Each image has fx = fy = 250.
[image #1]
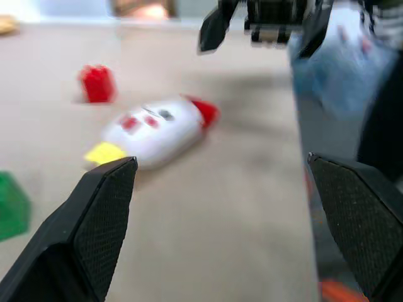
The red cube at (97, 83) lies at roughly 31cm from the camera.
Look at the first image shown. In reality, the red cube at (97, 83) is 4cm wide.
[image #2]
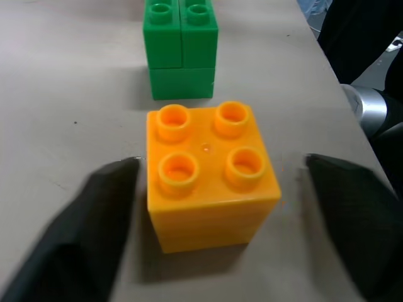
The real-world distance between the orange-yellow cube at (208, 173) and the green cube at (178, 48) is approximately 6cm.
